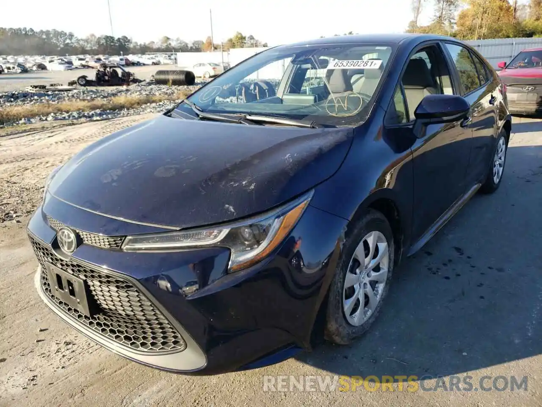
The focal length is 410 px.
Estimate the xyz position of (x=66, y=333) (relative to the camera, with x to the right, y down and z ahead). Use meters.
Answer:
(-1.29, 0.82, 2.60)

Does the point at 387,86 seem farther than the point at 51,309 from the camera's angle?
Yes

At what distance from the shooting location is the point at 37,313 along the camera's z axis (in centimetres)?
279

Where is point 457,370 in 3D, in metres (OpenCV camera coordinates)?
(1.00, 0.89, 2.20)

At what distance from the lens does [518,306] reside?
2705 millimetres

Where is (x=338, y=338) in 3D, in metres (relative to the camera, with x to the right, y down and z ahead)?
(0.36, 0.72, 2.20)

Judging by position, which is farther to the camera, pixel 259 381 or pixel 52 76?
pixel 52 76

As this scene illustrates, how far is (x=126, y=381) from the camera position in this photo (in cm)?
220

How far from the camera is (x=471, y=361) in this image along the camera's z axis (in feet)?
7.42

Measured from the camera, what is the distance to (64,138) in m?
8.84

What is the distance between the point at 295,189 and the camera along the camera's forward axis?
187cm

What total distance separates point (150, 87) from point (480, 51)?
748 inches

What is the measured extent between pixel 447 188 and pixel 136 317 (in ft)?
8.03

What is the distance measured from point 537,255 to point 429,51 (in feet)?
6.13

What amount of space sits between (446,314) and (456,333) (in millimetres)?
193

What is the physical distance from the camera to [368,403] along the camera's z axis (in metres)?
2.02

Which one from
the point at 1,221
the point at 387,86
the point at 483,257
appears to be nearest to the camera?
the point at 387,86

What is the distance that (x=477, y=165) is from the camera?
3.85m

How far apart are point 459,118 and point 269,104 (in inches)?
52.0

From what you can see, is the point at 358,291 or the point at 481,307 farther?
the point at 481,307

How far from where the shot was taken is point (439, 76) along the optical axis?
334cm

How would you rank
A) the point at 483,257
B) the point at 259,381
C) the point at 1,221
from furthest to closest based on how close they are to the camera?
1. the point at 1,221
2. the point at 483,257
3. the point at 259,381

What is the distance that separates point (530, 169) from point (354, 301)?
471cm
